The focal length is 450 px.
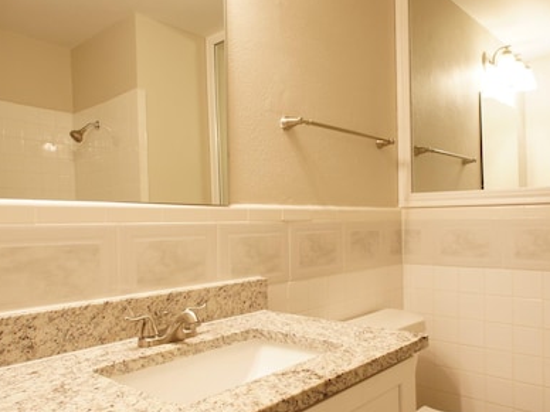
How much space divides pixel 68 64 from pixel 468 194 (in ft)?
4.88

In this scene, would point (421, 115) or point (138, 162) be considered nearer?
point (138, 162)

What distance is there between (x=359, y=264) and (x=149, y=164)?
906 mm

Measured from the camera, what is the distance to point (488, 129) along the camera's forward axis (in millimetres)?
1942

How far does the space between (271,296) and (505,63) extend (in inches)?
56.6

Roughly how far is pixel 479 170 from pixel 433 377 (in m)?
0.90

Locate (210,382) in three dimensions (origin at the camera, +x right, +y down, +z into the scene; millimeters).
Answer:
(-136, 381, 977)

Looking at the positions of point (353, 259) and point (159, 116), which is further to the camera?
point (353, 259)

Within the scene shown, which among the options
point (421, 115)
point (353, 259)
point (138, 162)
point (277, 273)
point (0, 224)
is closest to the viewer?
point (0, 224)

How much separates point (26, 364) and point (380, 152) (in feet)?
4.78

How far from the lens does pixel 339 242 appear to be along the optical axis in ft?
5.22

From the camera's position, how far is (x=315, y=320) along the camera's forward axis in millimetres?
1092

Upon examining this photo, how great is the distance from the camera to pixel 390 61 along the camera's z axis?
1.95m

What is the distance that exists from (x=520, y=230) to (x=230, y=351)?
1.22 m

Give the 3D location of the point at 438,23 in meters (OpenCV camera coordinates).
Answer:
(0.75, -0.84, 1.99)

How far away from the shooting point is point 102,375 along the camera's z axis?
0.81 meters

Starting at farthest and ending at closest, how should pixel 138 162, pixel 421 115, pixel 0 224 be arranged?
pixel 421 115 → pixel 138 162 → pixel 0 224

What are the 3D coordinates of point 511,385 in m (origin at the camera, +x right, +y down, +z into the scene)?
(0.91, 0.69, 1.65)

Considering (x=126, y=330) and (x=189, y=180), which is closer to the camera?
(x=126, y=330)

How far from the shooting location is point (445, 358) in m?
1.82

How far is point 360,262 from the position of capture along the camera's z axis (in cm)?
169

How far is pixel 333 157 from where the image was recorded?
1623 millimetres

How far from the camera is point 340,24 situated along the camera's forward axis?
1686 millimetres
